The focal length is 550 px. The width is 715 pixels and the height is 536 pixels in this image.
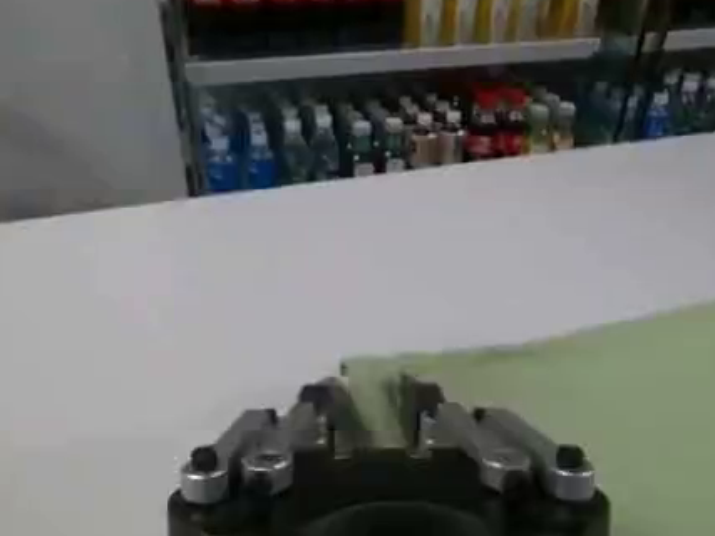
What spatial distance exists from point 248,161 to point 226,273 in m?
0.87

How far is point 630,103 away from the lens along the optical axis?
48.55 inches

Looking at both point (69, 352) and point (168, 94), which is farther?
point (168, 94)

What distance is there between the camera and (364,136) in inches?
46.37

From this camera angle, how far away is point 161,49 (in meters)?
1.46

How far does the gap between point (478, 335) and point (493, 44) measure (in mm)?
1034

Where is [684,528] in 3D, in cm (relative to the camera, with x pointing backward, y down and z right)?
(-18.2, 8.4, 10.5)

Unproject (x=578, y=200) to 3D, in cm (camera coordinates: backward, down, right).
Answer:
(-38.4, -4.7, 15.1)

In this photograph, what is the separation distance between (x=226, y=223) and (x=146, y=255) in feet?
0.18

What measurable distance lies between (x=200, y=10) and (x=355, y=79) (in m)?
0.43

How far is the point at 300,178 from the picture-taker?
1.18 meters

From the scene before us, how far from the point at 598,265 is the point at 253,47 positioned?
2.944ft

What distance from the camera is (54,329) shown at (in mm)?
261

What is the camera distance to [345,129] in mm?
1198

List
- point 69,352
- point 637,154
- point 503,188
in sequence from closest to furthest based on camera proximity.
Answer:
point 69,352 < point 503,188 < point 637,154

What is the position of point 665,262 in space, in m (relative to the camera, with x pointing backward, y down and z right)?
(-0.320, -0.003, 0.175)

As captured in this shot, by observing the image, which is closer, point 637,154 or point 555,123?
point 637,154

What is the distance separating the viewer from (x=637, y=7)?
113.6cm

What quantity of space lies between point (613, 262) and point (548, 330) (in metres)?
0.08

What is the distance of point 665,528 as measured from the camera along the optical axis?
182 mm

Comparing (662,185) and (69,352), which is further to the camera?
(662,185)

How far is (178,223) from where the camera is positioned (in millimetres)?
350

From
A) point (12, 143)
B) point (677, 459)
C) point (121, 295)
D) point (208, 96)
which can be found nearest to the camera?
point (677, 459)
